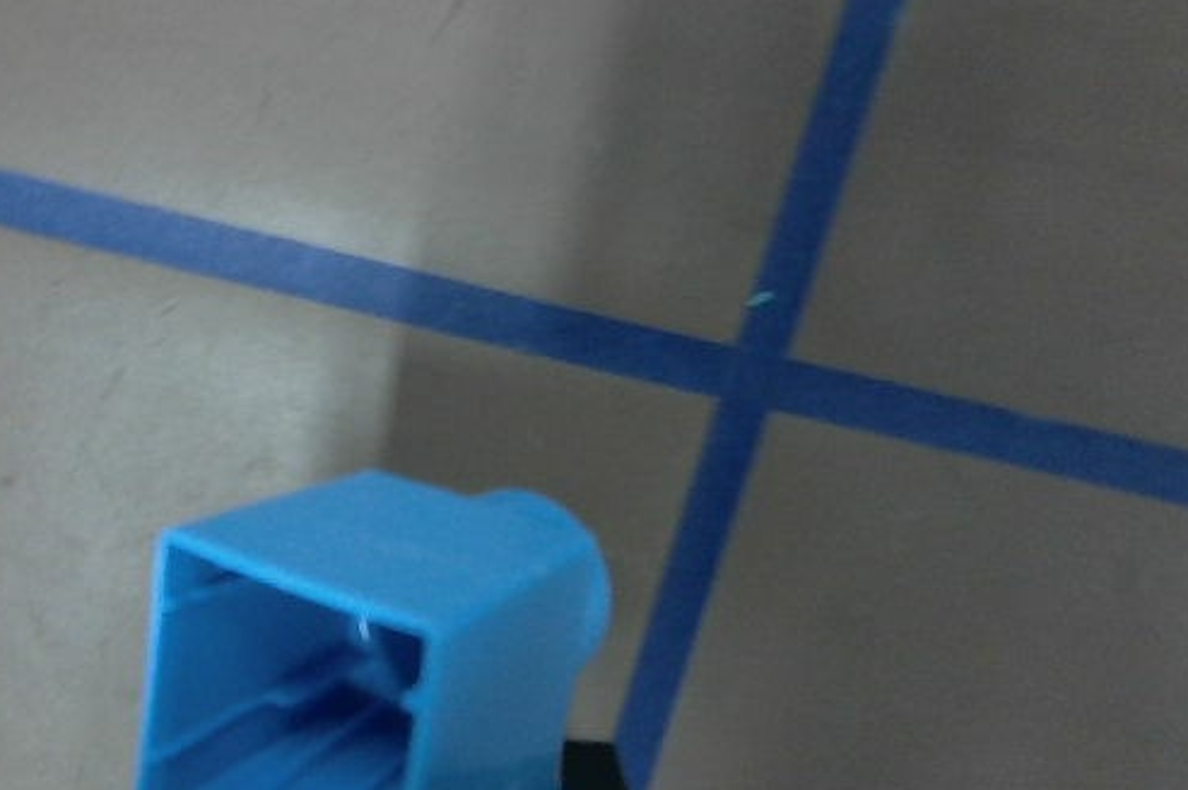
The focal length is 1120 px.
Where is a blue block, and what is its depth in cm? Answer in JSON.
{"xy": [360, 685], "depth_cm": 15.5}
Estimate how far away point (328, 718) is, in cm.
14.8
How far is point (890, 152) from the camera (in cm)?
20.1
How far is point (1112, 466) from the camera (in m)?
0.21
